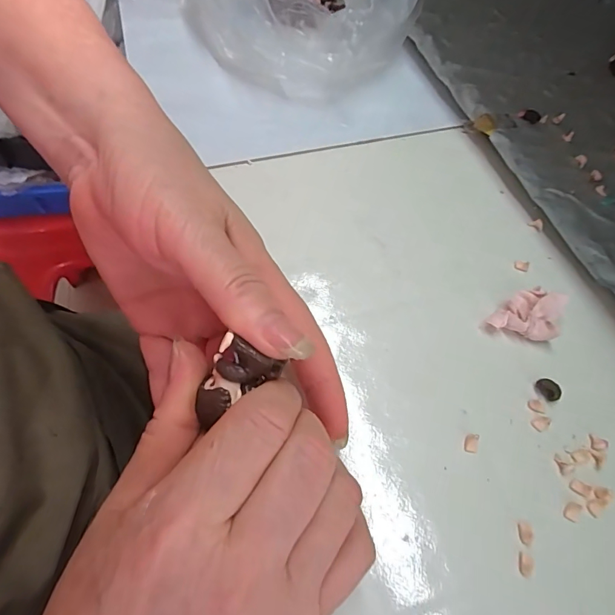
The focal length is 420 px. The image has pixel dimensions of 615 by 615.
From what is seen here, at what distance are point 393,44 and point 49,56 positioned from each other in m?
0.247

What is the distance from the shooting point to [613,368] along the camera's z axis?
214 millimetres

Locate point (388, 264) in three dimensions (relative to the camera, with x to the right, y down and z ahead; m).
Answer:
(0.048, -0.026, 0.247)

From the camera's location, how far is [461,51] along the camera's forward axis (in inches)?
13.50

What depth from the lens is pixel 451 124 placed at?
31.5 centimetres

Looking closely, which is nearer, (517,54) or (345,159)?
(345,159)

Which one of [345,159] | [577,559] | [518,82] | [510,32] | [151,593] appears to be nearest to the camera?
[151,593]

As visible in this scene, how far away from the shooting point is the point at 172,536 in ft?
0.380

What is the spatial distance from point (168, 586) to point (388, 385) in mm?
126

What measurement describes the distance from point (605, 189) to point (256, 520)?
0.924ft

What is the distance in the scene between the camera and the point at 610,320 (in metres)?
0.226

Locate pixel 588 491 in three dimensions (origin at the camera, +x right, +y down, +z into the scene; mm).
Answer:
(122, 80, 181)

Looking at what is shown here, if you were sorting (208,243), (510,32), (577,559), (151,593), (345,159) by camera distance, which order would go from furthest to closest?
(510,32) > (345,159) > (577,559) > (208,243) > (151,593)

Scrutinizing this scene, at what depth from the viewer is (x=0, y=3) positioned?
17.9cm

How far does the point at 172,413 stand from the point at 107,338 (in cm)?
27.5

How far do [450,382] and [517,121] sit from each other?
0.206m

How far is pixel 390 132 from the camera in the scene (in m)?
0.307

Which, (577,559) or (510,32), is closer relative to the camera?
(577,559)

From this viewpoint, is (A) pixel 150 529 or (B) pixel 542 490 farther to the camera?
(B) pixel 542 490

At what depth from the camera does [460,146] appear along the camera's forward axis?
30.5 cm

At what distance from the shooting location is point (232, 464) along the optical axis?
0.406ft

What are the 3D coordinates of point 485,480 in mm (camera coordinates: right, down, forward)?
(79, 77, 185)

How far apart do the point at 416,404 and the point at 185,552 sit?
12.5cm
